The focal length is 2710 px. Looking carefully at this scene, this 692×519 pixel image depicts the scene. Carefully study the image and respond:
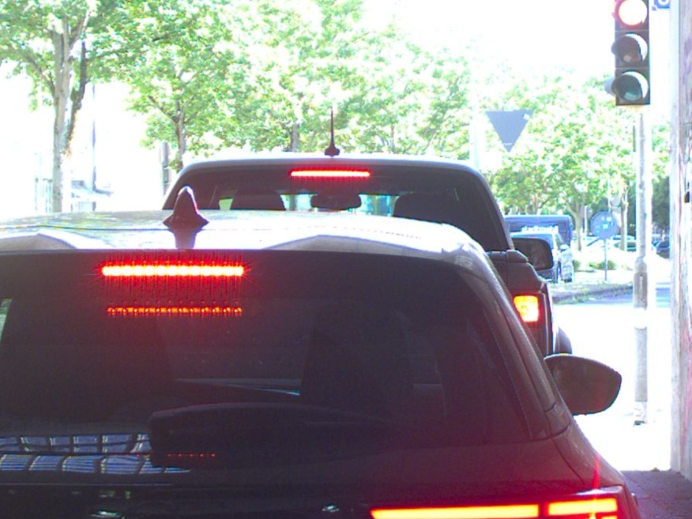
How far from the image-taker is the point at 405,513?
4.38 metres

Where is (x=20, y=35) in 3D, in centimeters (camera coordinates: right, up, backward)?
(-703, 482, -5875)

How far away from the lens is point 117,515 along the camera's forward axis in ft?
14.4

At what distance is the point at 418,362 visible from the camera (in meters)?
4.71

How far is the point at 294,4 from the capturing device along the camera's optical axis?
218ft

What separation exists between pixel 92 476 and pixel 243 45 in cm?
5610

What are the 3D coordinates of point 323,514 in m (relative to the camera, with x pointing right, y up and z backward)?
(-0.04, -0.41, -4.38)

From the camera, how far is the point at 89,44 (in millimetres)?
58630

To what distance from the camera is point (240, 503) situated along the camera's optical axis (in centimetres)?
434

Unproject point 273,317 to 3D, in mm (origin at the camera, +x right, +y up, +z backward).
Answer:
(-130, -104, -4854)

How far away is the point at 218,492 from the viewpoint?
435 cm

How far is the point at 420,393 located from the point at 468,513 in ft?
1.05

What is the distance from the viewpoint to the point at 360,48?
77428mm

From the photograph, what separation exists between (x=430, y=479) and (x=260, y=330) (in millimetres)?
655

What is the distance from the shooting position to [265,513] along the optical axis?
420cm

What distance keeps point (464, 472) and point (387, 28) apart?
73503mm
